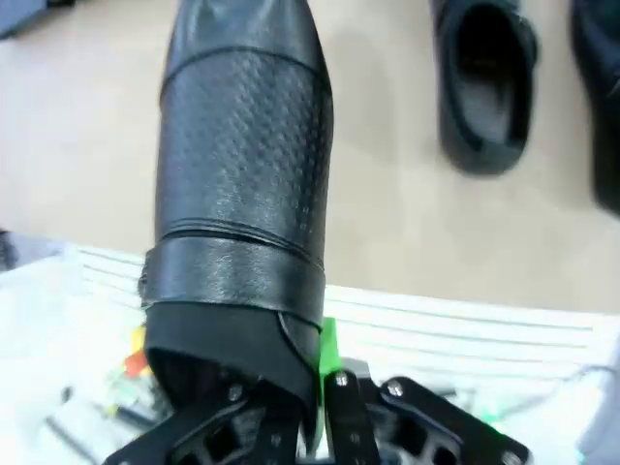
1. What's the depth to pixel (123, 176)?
0.380m
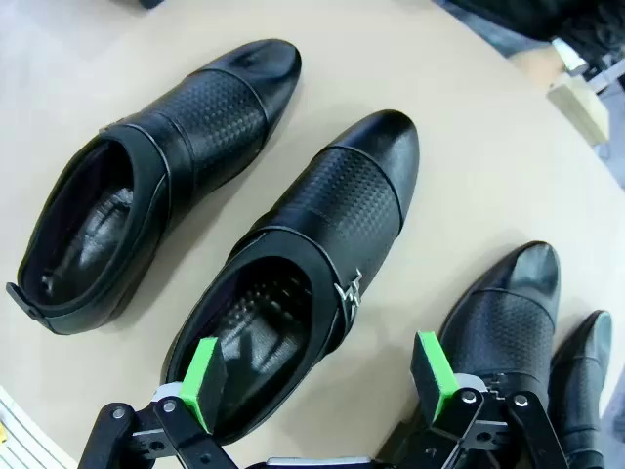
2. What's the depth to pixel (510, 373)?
0.204m
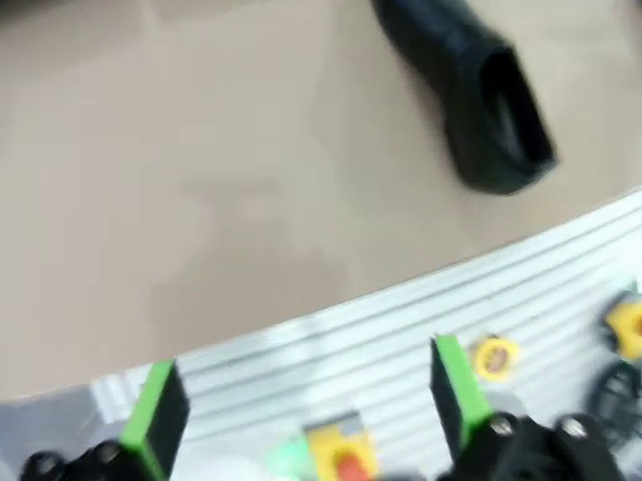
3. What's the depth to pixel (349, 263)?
0.403m
